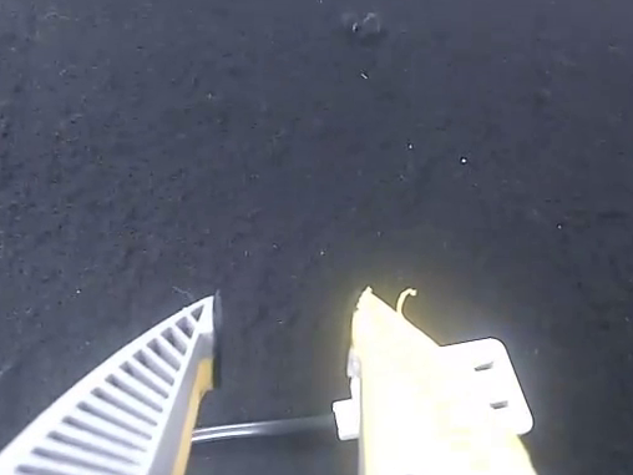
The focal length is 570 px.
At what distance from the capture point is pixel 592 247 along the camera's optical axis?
0.224m

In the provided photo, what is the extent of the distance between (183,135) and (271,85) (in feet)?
0.159

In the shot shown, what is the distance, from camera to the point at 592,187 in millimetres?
238

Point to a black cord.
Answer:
(268, 431)

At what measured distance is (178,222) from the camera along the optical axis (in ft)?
0.724

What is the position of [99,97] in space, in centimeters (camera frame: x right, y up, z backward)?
(-9.9, 6.4, -25.2)

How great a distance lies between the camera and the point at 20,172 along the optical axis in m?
0.228

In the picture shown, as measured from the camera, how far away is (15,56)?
263 mm

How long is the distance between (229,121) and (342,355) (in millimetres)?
115

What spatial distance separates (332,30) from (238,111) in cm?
7.0

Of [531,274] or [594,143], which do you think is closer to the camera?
[531,274]

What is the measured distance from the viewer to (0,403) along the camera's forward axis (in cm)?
18.3

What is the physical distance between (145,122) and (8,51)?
86 millimetres

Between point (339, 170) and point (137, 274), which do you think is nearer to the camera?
point (137, 274)

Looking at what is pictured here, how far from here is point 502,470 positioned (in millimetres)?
80

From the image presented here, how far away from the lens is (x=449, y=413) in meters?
0.088

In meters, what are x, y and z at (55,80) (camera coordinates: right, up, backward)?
(-0.122, 0.073, -0.256)

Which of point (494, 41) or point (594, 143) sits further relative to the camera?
point (494, 41)
